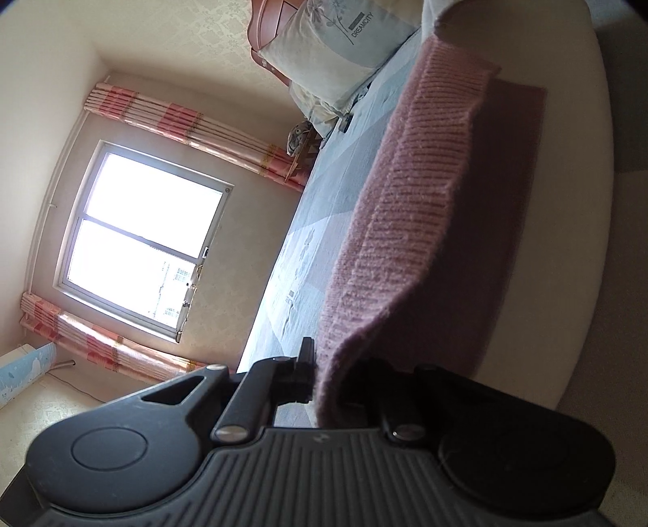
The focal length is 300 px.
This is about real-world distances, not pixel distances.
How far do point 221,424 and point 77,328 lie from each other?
2.825 meters

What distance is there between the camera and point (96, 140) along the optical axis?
1981 mm

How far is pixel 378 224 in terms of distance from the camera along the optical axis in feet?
0.314

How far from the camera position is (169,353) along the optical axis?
92.25 inches

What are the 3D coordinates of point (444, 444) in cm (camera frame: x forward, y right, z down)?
(5.4, 2.7, 3.7)

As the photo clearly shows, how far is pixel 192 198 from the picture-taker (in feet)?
7.818

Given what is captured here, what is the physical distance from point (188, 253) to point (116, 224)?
77.3 cm

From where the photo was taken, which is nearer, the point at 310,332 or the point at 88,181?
the point at 310,332

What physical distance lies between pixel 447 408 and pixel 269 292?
1197 mm

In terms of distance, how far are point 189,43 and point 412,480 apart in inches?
89.94

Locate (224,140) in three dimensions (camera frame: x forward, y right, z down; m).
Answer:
(2.142, -0.756, -1.058)

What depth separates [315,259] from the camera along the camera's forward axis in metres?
0.718

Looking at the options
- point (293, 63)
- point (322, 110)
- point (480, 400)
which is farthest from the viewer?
point (322, 110)

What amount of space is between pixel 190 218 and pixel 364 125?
6.793 ft

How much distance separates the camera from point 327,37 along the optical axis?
0.702m

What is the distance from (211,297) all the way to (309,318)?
2.030m

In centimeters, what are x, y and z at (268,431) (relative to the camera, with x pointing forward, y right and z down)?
(6.1, -1.2, 3.5)

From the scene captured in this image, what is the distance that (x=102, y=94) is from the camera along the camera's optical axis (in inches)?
71.14

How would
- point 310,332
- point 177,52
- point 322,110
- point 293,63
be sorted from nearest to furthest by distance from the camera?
1. point 310,332
2. point 293,63
3. point 322,110
4. point 177,52

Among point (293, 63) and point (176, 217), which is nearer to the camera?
point (293, 63)

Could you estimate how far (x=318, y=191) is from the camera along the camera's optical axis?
1064mm

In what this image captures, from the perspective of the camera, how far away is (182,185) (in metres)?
2.343

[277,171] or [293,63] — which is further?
[277,171]
